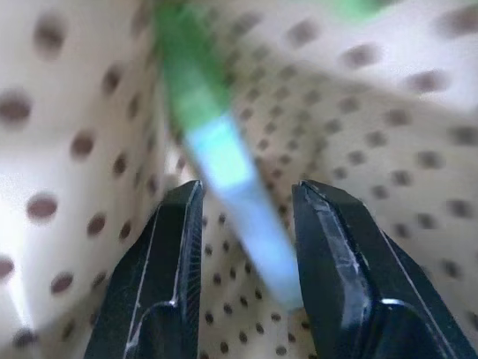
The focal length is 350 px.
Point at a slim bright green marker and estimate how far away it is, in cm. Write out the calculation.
Location: (221, 160)
Edges: (198, 168), (247, 149)
Span in the image = sqrt((247 - 198)**2 + (168 - 149)**2) = 53 px
Real span ~ 1.7 cm
Depth = focal length * real span / span in the image = 350 * 1.7 / 53 = 11.2 cm
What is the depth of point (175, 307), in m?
0.06
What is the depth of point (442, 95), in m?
0.06
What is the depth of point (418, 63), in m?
0.06
